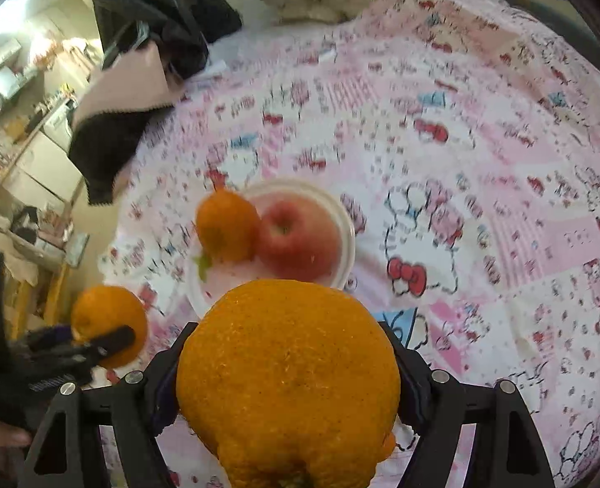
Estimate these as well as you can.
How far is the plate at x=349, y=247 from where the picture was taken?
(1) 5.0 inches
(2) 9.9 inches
2
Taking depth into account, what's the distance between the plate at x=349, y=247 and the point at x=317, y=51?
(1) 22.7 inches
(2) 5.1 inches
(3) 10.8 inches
1
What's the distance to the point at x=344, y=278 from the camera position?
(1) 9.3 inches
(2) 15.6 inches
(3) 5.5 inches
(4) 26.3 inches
1
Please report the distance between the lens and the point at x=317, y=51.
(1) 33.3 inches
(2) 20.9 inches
2
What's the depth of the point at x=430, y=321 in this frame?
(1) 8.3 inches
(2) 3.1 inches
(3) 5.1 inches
1
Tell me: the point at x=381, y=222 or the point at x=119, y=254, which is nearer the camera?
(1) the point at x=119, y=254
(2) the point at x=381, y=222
2
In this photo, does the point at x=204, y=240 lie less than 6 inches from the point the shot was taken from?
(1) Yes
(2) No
2
